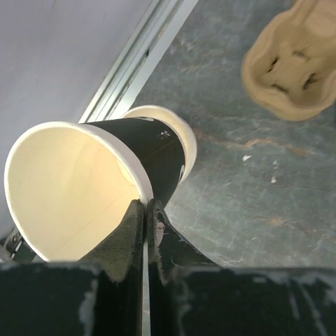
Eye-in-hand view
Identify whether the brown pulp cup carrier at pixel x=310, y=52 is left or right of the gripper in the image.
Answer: Confirmed: right.
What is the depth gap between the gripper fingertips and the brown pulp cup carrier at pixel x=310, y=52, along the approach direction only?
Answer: 0.250 meters more.
